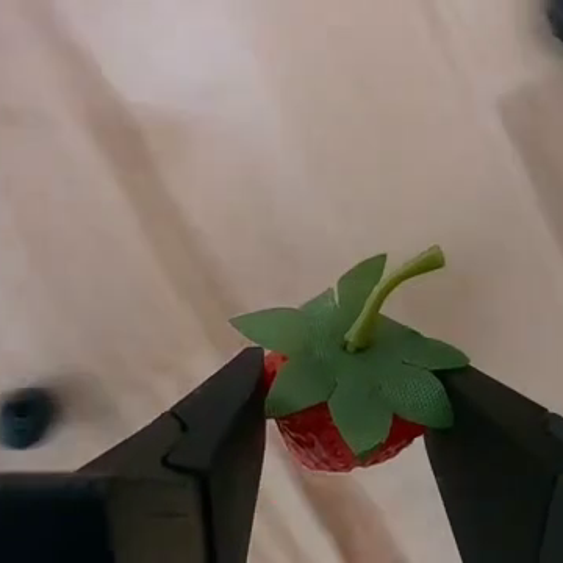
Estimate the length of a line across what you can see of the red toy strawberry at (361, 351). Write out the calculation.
Physical span ≈ 3.7 cm
Edge pixels: (336, 286), (399, 451)
Apparent span = sqrt((399 - 336)^2 + (451 - 286)^2) = 177 px
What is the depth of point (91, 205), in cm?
12.6
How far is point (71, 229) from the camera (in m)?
0.126
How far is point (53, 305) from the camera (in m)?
0.128
